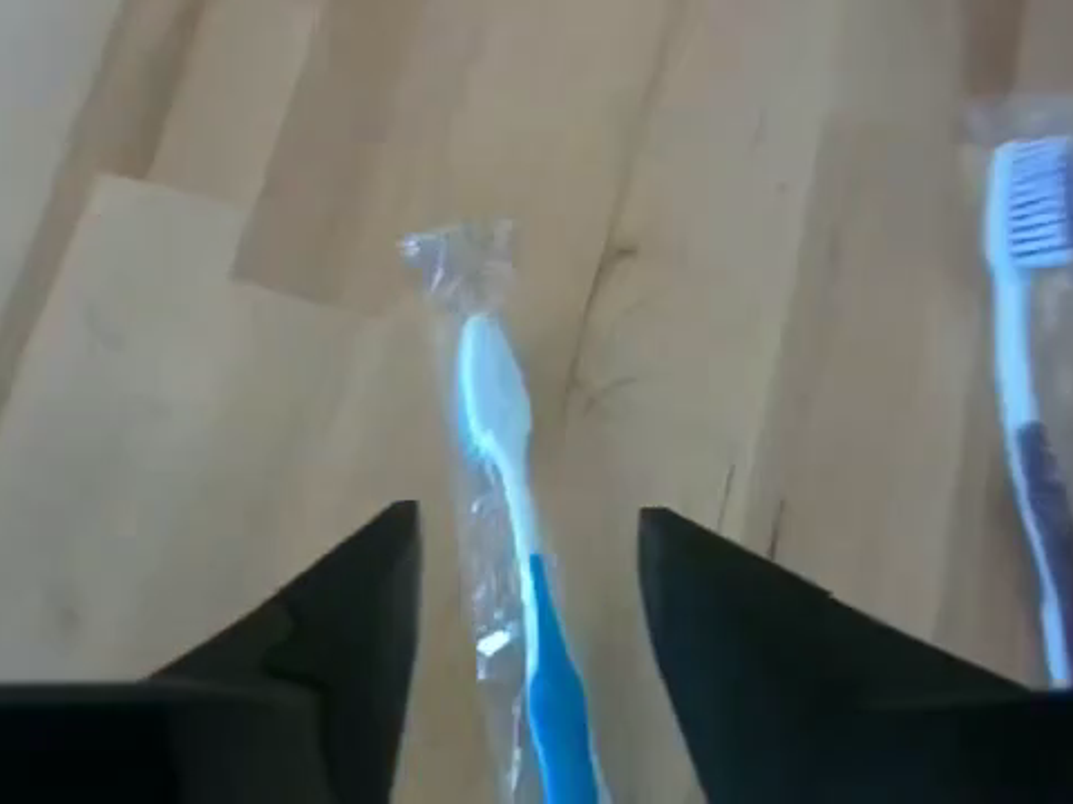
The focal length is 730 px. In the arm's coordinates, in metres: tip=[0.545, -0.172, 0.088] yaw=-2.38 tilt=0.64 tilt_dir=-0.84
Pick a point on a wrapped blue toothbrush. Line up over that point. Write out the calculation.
Wrapped blue toothbrush: at (510, 586)
Where the gripper would land: (507, 561)
Error right in the picture ≈ 0.001 m
Error up in the picture ≈ -0.005 m
Picture right, in the arm's axes = (cos(yaw), sin(yaw)) = (cos(-2.38), sin(-2.38)) = (-0.724, -0.690)
Picture up, in the arm's axes = (-sin(yaw), cos(yaw)) = (0.690, -0.724)
Move = error right · picture right + error up · picture up = 0.001 · (-0.724, -0.690) + (-0.005) · (0.690, -0.724) = (-0.004, 0.003) m
Goal = tip + move = (0.545, -0.172) + (-0.004, 0.003) = (0.541, -0.169) m
Length of the move = √((-0.004)² + 0.003²) = 0.005 m
Lined up before moving (within 0.02 m)? 0.005 < 0.02, so yes
